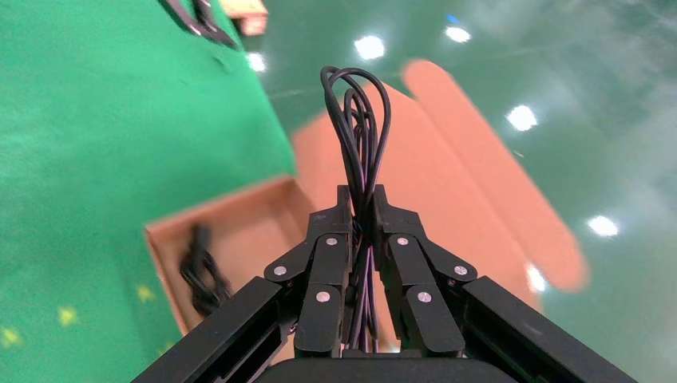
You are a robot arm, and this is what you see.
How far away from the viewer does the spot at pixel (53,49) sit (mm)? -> 459 mm
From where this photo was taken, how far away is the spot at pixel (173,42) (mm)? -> 532 mm
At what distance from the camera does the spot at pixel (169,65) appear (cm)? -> 51.0 cm
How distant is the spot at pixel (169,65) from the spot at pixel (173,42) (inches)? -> 1.9 in
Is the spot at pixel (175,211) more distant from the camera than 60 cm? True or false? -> False
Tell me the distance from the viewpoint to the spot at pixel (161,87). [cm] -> 48.8 cm
